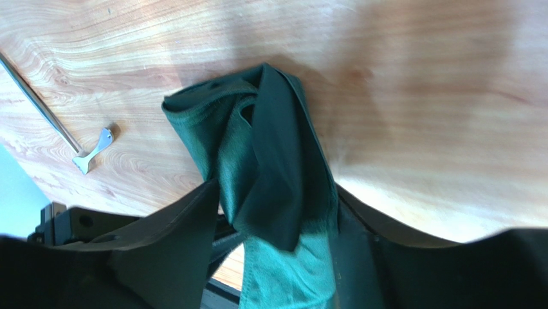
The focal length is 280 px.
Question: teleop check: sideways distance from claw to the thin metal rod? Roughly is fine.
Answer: Roughly 28 cm left for the thin metal rod.

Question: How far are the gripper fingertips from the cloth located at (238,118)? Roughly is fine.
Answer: About 4 cm.

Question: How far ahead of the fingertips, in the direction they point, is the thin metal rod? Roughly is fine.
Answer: Still 17 cm.

